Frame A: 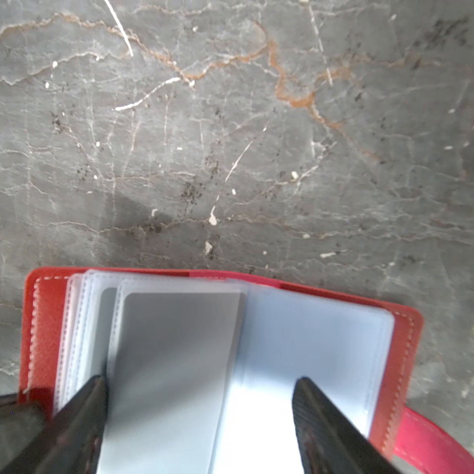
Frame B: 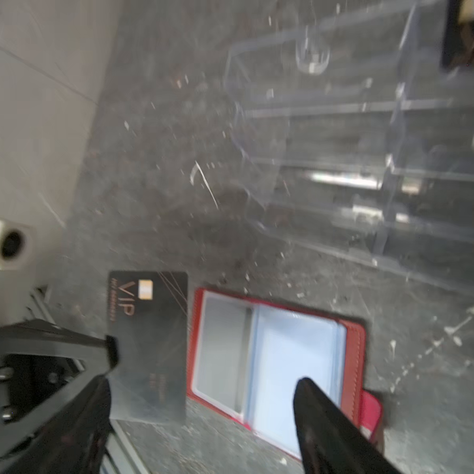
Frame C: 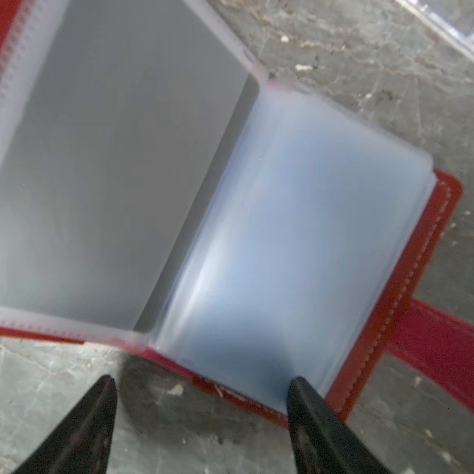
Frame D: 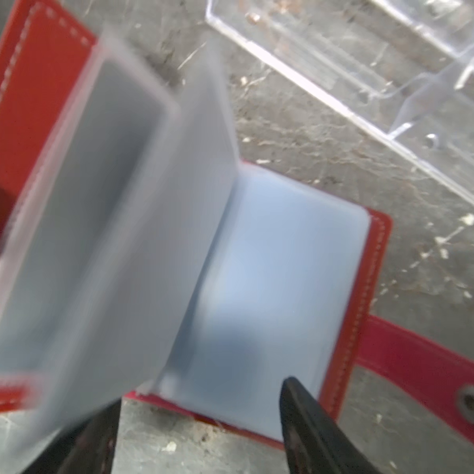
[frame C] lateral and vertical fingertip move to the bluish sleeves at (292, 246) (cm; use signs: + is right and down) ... (3, -4)
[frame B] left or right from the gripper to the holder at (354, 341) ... right
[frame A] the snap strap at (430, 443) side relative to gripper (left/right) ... right
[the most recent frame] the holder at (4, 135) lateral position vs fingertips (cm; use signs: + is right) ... -5
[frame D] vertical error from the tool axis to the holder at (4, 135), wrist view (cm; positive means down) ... -8
